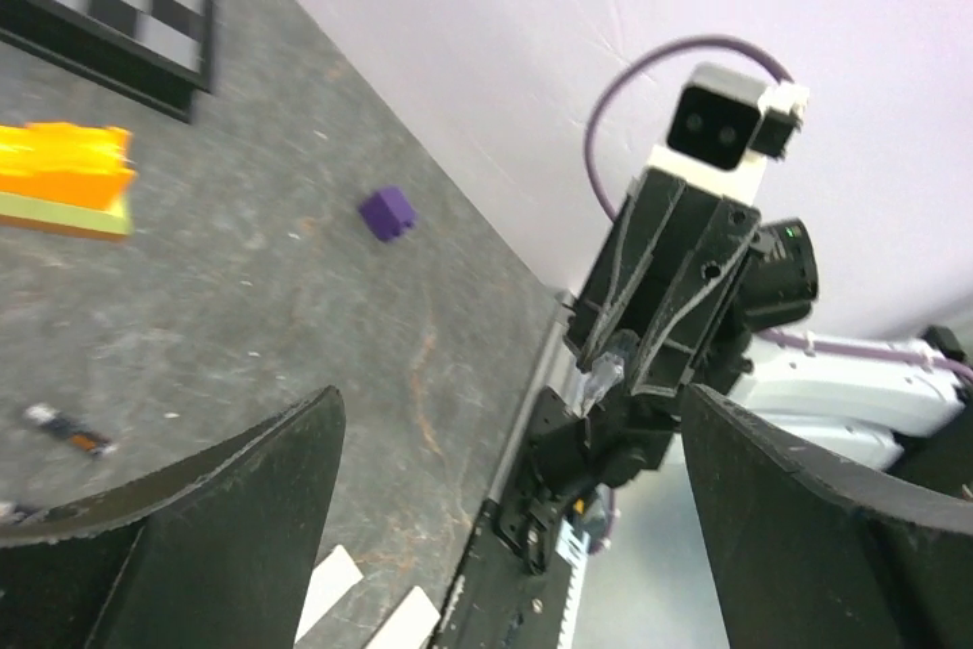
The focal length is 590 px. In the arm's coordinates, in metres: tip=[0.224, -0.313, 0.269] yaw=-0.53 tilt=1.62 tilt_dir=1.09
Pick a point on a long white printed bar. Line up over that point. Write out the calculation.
Long white printed bar: pixel (334, 578)
Spot straight below the gripper: (142, 627)
Offset right in the picture ~ 0.096 m
Offset up in the picture ~ 0.048 m
Picture right, in the arm's axes = (cos(yaw), sin(yaw)) = (cos(-0.53), sin(-0.53)) = (0.863, -0.506)
Picture up, in the arm's axes = (-sin(yaw), cos(yaw)) = (0.506, 0.863)
Move = offset right * picture right + offset up * picture up = 0.096 * (0.863, -0.506) + 0.048 * (0.506, 0.863) = (0.107, -0.007) m
Goal = tip + move = (0.224, -0.313) + (0.107, -0.007) = (0.331, -0.320) m
Distance to move = sqrt(0.107**2 + (-0.007)**2) = 0.107 m
Lined up already (within 0.02 m)? 0.107 >= 0.02, so no
